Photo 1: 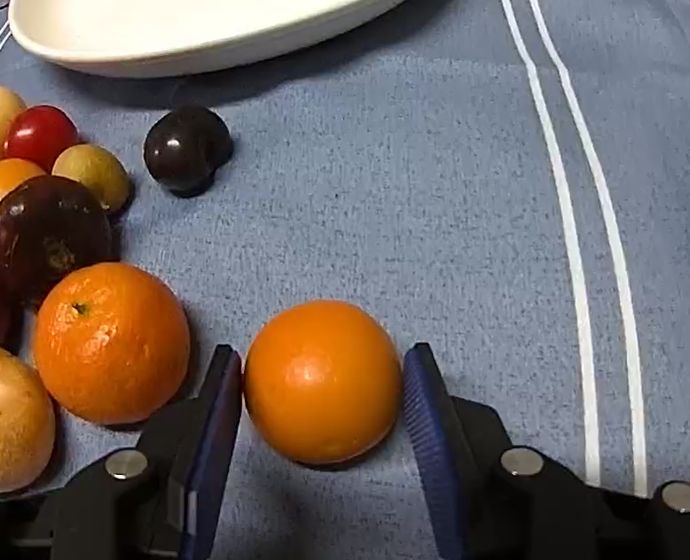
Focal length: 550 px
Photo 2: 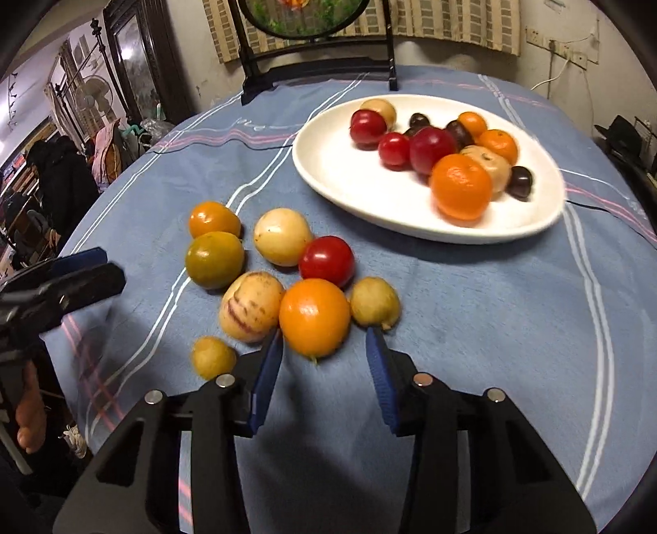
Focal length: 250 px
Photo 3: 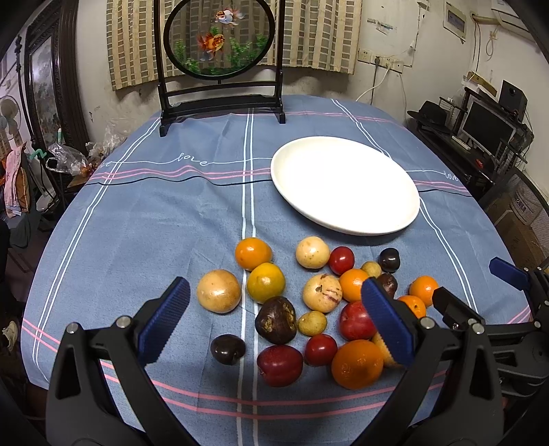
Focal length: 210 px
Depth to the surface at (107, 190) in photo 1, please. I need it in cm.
17.3
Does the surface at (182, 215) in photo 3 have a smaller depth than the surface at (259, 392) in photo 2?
no
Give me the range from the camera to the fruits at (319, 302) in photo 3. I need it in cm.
18.6
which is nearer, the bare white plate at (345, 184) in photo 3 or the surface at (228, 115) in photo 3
bare white plate at (345, 184) in photo 3
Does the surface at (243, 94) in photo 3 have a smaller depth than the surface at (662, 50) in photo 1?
no
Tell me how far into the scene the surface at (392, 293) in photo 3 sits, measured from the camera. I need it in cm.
17.8
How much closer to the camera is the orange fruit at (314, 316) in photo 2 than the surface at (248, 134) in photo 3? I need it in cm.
36.0
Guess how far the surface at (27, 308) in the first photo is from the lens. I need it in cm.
16.5
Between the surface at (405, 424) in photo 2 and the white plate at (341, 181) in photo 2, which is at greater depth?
white plate at (341, 181) in photo 2
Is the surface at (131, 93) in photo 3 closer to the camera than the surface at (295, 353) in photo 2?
no
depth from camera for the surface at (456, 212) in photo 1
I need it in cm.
16.5
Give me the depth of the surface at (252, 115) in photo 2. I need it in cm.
37.3
